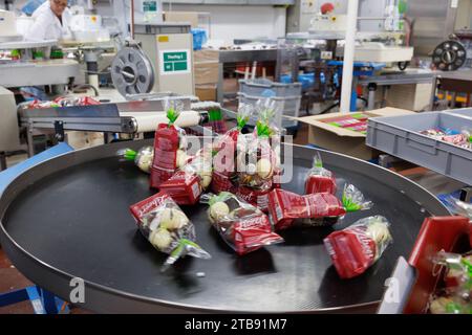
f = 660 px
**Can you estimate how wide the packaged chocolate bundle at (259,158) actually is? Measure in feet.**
0.3

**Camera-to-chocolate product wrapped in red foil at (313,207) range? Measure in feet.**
4.4

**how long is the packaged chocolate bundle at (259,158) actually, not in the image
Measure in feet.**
0.8

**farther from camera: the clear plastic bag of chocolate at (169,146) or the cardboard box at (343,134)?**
cardboard box

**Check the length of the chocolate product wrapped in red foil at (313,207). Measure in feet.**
0.7

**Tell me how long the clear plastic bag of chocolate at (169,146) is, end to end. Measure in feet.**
0.7

